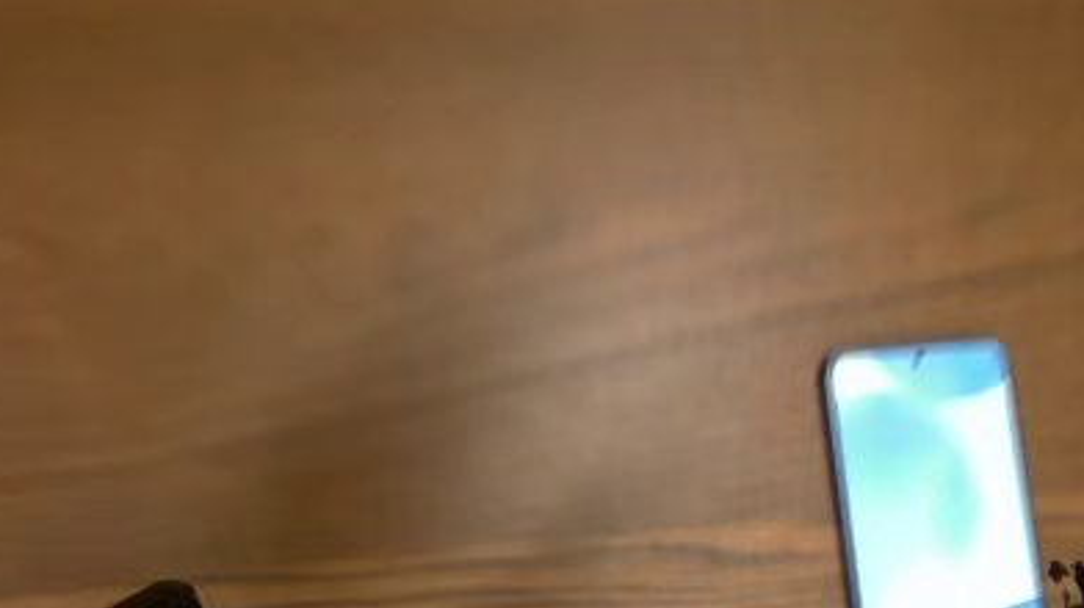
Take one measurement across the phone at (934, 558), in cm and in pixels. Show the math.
Physical span ≈ 7.5 cm
Edges: (849, 569), (1036, 545)
Span in pixels = √((1036 − 849)² + (569 − 545)²) = 189 px
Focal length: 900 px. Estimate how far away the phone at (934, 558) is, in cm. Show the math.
Depth = focal length × physical span ÷ span in pixels = 900 × 7.5 ÷ 189 = 35.7 cm
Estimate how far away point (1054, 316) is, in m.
0.371
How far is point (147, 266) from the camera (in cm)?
31.7
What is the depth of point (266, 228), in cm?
32.6
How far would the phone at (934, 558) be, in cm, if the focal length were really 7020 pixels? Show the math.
Depth = focal length × physical span ÷ span in pixels = 7020 × 7.5 ÷ 189 = 278.6 cm
